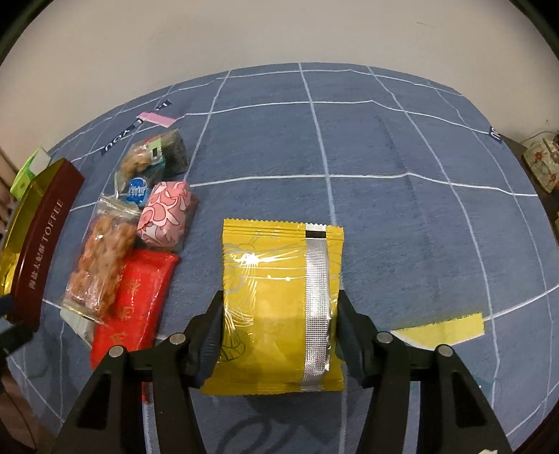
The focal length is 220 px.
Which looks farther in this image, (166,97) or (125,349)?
(166,97)

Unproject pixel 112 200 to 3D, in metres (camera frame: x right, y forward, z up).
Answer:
(-0.149, 0.155, 0.026)

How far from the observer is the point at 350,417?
8.3 cm

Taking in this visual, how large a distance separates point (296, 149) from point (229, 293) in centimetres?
14.0

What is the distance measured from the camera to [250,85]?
0.276 m

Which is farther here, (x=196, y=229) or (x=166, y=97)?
(x=166, y=97)

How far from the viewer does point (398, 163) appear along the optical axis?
17.4 cm

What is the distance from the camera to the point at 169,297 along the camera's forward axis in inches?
5.14

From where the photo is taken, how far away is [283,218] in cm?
15.4

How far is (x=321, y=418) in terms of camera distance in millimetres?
85

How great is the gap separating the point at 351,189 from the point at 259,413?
6.52 inches

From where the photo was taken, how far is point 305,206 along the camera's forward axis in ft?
0.517

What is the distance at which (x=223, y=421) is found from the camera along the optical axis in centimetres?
8.7

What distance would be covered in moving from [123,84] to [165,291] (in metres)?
0.482

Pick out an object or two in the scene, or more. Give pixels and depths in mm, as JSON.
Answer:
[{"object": "yellow packet", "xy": [281, 300], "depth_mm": 103}]

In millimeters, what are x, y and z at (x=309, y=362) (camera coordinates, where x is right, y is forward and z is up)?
(14, 89, -64)

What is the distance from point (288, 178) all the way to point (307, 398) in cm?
15.4
